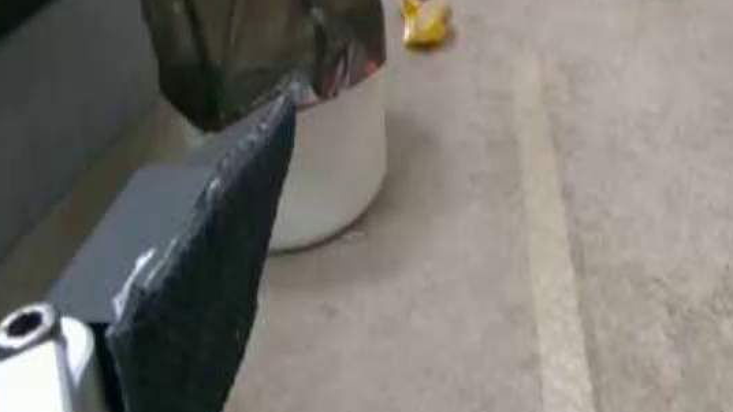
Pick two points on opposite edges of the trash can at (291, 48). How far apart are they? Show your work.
True size ≈ 20.4 cm
Edges: (156, 54), (384, 44)
Apparent size = √((384 − 156)² + (54 − 44)²) = 228 px
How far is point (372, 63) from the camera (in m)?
0.634
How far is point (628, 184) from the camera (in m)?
0.697
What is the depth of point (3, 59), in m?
0.682
